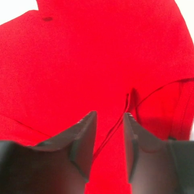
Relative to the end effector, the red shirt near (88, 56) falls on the left.
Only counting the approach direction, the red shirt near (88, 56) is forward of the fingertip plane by 12 cm.
